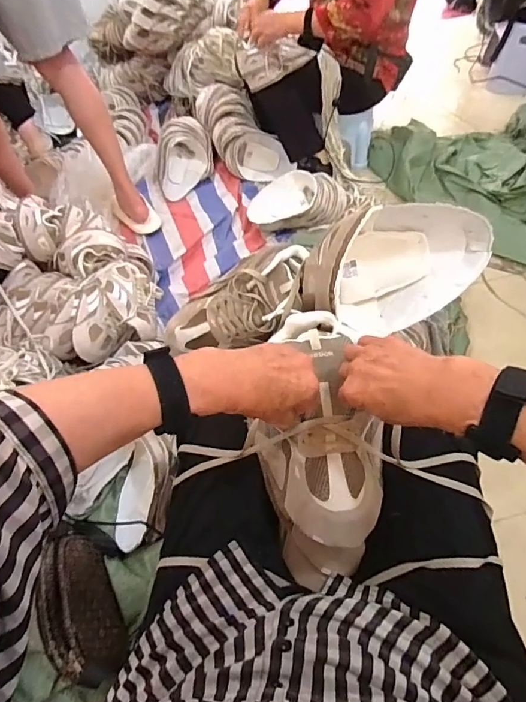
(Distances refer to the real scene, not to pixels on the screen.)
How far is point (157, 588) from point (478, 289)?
1138 millimetres

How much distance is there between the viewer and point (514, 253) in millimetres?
1437

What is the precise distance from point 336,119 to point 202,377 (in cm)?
144.0

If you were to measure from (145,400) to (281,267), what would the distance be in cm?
33.8

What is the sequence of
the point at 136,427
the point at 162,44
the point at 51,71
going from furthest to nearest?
1. the point at 162,44
2. the point at 51,71
3. the point at 136,427

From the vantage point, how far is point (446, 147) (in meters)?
1.647

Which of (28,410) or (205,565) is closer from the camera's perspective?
(28,410)

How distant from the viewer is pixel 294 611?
390 millimetres

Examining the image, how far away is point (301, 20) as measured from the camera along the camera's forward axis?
1.222 metres

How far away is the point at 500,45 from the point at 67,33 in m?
1.789

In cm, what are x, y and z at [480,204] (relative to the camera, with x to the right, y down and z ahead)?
(73.6, -49.8, 148.4)

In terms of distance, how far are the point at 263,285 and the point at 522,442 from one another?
1.237 feet

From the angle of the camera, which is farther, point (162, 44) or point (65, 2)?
point (162, 44)

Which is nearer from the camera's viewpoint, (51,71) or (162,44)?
(51,71)

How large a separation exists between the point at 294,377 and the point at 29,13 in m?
1.212

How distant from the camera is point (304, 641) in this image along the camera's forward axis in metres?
0.345

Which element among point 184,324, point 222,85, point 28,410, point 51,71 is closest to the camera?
point 28,410

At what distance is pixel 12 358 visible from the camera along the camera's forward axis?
0.901m

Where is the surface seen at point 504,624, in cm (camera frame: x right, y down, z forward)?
(24.3, 27.5, 43.8)

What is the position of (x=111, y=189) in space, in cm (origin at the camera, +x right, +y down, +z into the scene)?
(-54.3, -57.6, 157.2)

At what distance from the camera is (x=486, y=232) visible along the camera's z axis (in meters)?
0.596

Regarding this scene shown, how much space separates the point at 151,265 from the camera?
1.365 metres

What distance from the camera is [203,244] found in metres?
1.452
